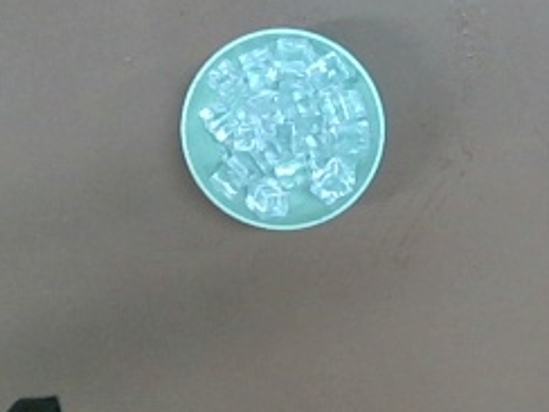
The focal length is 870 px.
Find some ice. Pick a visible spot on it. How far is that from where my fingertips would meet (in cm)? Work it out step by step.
Where the fingertips would meet: at (323, 408), depth ≈ 16.4 cm
Ice: at (282, 129), depth ≈ 59.3 cm
Forward = object depth - fingertip depth = 59.3 - 16.4 = 42.9 cm
Right of the fingertips ≈ -5.6 cm
Down from the fingertips ≈ -3.4 cm
Straight-line distance = √(forward² + right² + down²) = √(42.9² + (-5.6)² + (-3.4)²) = 43.4 cm
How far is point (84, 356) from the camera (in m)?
0.642
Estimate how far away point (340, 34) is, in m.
0.621
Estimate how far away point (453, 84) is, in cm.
62.7
